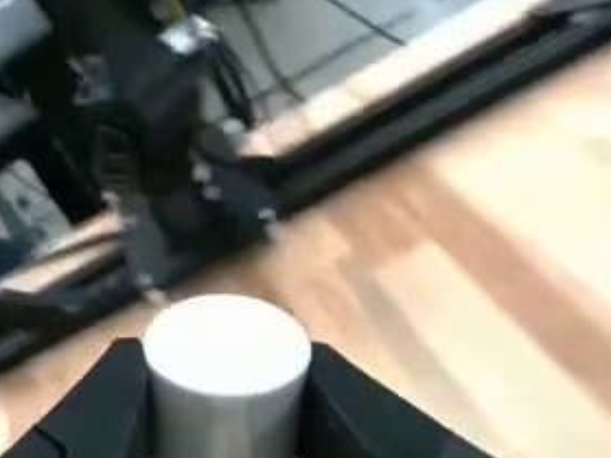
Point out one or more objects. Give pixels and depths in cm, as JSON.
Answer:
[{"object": "white cap", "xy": [217, 434], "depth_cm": 8.8}]

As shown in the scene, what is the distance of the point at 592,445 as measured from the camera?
342 mm

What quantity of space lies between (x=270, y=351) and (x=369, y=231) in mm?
436

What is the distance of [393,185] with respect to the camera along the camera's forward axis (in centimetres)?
56.0

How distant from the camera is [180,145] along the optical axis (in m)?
0.532

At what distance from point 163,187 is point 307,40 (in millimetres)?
2902

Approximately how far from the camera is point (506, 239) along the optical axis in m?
0.468

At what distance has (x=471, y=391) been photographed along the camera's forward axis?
0.387 meters

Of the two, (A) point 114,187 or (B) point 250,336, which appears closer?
(B) point 250,336

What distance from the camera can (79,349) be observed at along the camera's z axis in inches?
21.34

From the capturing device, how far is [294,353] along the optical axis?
3.73 inches

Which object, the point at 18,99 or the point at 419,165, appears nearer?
the point at 419,165

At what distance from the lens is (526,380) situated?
0.381 m

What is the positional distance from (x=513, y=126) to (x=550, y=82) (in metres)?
0.055

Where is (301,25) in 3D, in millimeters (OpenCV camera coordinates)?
(-38, -974, 3497)

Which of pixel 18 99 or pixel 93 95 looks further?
pixel 18 99

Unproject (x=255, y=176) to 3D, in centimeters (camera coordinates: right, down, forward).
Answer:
(-4.3, -4.3, 59.0)

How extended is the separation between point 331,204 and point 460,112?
0.124 metres
